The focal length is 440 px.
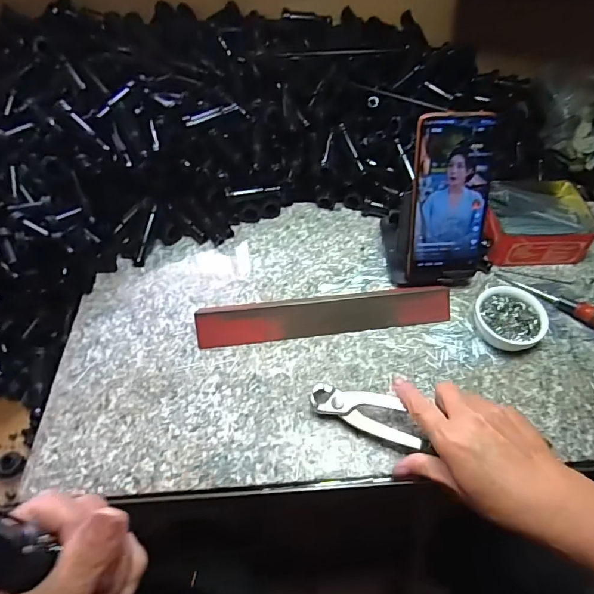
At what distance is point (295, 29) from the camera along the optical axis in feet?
2.08

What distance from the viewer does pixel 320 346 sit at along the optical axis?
444mm

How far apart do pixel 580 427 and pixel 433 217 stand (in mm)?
248

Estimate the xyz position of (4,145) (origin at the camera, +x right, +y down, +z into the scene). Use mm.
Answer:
(-299, -154, 509)

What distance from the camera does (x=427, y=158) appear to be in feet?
1.36

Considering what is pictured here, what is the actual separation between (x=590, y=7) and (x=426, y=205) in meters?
0.50

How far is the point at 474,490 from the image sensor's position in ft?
0.96

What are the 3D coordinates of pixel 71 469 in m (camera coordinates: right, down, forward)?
(-0.181, 0.144, 0.379)

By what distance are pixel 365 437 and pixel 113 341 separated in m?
0.27

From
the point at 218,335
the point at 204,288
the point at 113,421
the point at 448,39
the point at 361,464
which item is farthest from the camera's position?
the point at 448,39

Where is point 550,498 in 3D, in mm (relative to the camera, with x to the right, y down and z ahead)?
(172, 137, 270)

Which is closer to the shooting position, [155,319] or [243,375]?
[243,375]

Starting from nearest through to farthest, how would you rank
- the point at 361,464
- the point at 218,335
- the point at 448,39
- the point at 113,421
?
the point at 361,464 → the point at 113,421 → the point at 218,335 → the point at 448,39

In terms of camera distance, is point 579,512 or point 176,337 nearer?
point 579,512

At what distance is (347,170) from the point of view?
558 mm

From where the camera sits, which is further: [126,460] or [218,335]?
[218,335]

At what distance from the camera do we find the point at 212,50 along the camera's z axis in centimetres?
60.3

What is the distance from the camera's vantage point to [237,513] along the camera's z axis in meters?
0.48

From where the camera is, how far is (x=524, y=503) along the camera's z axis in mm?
277

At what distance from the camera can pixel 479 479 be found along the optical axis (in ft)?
0.96

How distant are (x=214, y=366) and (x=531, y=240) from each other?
1.244 feet

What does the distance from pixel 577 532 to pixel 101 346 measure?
43.2 centimetres

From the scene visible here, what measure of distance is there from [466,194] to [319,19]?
14.64 inches
